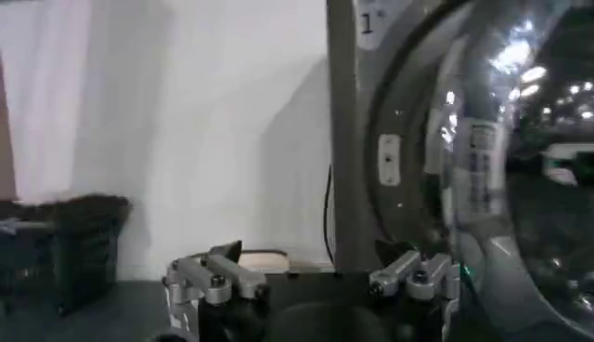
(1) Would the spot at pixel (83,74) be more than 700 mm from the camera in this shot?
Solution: Yes.
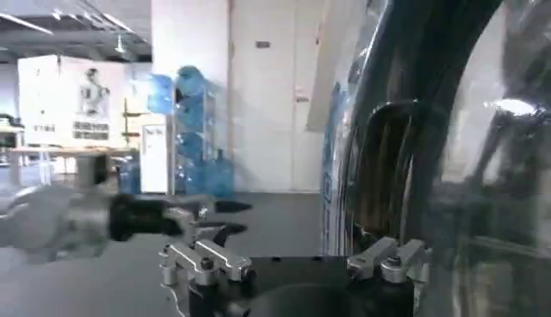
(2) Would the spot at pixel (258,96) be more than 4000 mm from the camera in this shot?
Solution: No.
